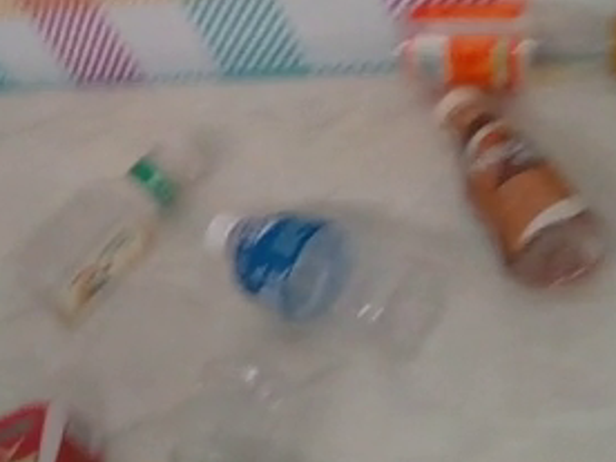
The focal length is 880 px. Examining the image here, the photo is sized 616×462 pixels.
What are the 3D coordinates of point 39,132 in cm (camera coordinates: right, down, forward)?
(-25.7, -9.4, 81.3)

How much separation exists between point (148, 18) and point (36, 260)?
232 millimetres

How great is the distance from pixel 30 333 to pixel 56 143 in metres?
0.209

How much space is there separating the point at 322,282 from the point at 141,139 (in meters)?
0.267

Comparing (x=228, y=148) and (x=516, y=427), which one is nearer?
(x=516, y=427)

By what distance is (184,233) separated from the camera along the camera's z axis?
2.194ft

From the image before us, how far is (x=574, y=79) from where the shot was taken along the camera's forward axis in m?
0.628

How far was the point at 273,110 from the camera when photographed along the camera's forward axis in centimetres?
71.7

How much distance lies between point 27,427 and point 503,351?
28.6 cm

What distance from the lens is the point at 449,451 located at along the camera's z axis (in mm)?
501

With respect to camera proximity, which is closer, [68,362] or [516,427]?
[516,427]

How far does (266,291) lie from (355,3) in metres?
0.251

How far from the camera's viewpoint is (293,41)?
2.378 feet

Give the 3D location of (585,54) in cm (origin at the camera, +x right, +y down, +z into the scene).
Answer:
(18.8, -12.2, 62.2)

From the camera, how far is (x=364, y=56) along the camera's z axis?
0.716m

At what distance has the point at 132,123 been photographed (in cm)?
77.2

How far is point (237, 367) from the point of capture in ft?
1.906

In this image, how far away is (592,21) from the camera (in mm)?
613

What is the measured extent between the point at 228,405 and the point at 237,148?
22.6cm

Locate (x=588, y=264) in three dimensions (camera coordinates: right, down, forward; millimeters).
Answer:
(156, 18, 516)

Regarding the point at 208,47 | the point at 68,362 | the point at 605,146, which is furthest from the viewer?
the point at 208,47

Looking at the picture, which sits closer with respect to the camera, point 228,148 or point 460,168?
point 460,168

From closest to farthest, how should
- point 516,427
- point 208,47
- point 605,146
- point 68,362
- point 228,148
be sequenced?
1. point 516,427
2. point 605,146
3. point 68,362
4. point 228,148
5. point 208,47
